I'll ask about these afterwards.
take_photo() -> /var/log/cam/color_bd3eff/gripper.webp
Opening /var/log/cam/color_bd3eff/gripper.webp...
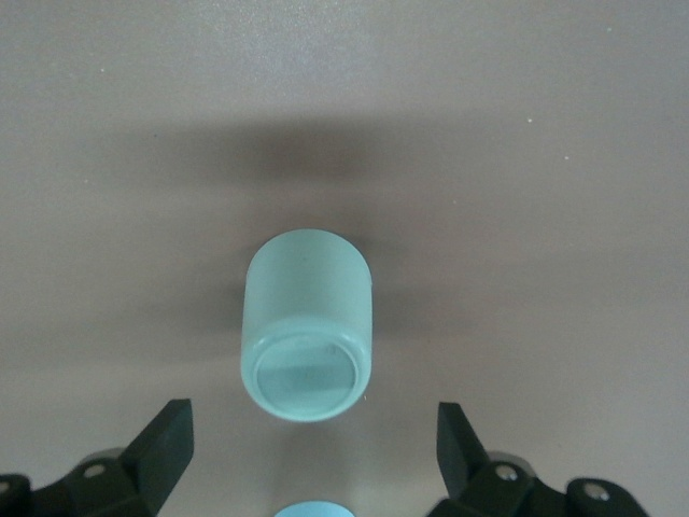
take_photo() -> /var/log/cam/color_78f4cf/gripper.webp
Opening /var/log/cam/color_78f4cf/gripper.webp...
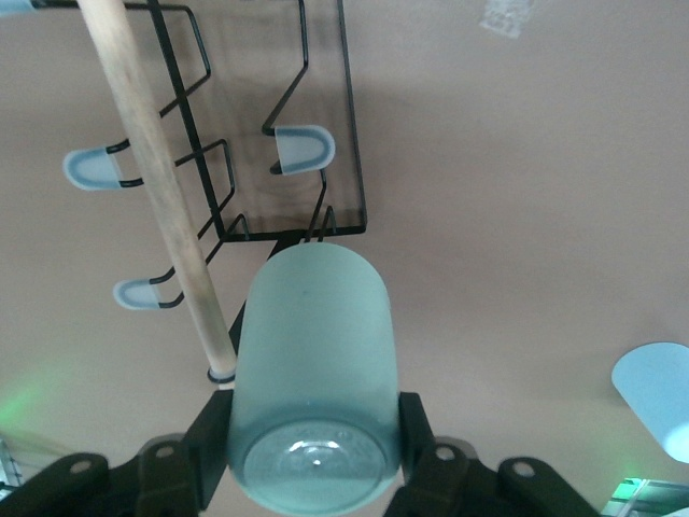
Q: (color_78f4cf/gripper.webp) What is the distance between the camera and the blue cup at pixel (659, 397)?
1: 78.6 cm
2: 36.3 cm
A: 2
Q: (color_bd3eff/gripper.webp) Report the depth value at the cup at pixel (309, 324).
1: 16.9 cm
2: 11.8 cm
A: 1
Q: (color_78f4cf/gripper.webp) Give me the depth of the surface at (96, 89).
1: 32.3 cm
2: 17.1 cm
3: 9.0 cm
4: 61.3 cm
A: 1
